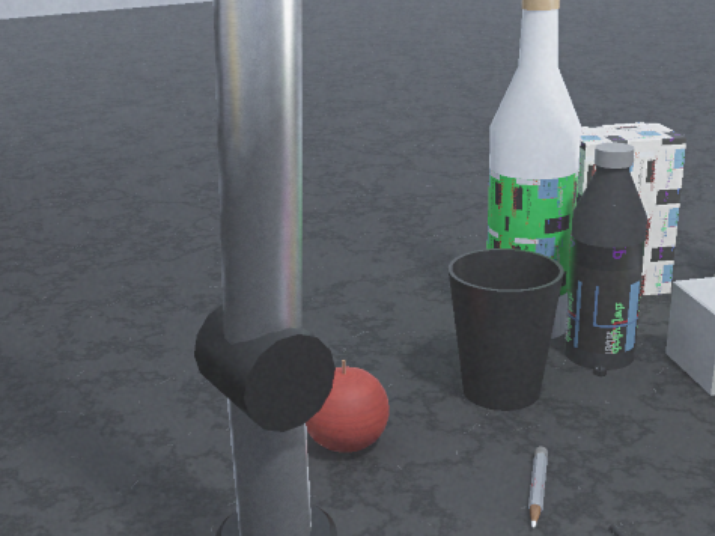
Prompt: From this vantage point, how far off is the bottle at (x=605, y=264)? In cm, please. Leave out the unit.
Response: 75.6

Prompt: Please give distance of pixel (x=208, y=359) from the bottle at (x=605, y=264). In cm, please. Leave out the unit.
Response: 37.9

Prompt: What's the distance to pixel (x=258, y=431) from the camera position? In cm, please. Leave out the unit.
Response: 50.1

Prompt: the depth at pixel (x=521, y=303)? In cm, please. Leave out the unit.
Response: 68.7

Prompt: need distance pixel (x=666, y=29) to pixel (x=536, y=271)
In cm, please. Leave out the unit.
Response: 198.8

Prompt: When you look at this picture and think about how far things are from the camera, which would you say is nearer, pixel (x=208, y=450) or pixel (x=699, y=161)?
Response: pixel (x=208, y=450)

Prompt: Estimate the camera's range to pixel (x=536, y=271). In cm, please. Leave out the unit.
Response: 75.1

